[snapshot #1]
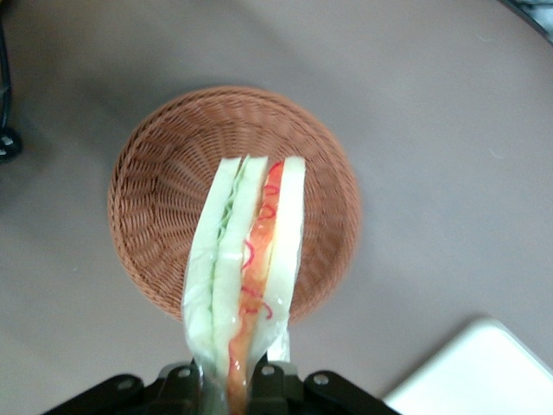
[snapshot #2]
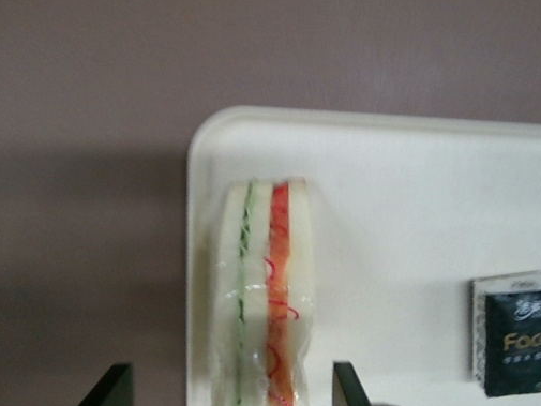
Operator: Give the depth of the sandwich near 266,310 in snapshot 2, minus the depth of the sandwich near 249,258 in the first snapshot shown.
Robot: 4.7 cm
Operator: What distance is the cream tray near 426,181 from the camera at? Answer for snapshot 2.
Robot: around 26.5 cm
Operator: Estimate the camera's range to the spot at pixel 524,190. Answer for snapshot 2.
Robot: around 26.6 cm
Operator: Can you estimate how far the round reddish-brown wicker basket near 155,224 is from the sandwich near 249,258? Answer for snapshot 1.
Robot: around 32.9 cm
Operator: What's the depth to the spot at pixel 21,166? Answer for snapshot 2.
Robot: around 26.5 cm
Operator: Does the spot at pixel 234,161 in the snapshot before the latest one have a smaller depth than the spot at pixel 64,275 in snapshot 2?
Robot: yes
